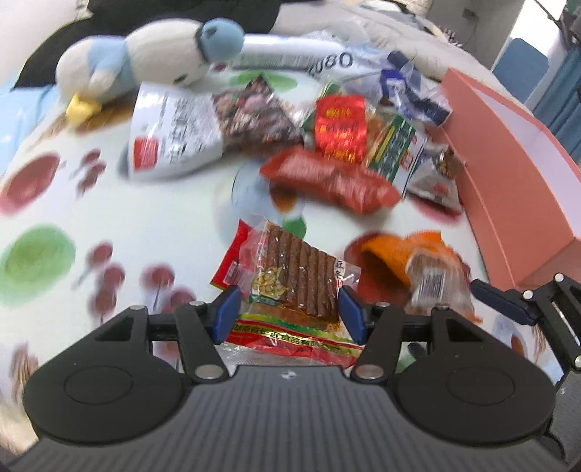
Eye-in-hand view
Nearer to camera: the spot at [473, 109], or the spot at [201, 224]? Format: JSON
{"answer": "spot at [201, 224]"}
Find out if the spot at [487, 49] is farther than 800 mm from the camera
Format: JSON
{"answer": true}
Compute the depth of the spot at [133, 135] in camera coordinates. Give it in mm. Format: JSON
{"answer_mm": 222}
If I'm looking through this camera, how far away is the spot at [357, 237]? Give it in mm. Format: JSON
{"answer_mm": 239}
